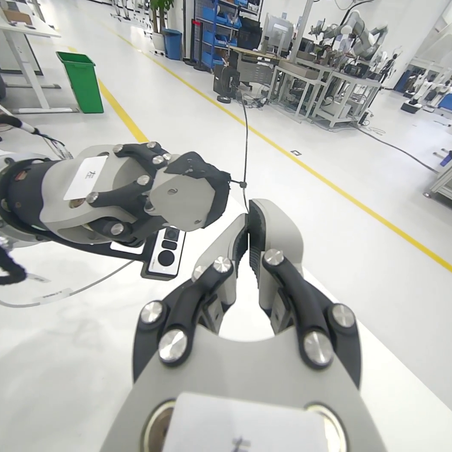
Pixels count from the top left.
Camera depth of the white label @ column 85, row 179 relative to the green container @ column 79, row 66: closer.
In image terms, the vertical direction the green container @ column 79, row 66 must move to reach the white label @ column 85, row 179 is down.
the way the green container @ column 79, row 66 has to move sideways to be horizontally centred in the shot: right.
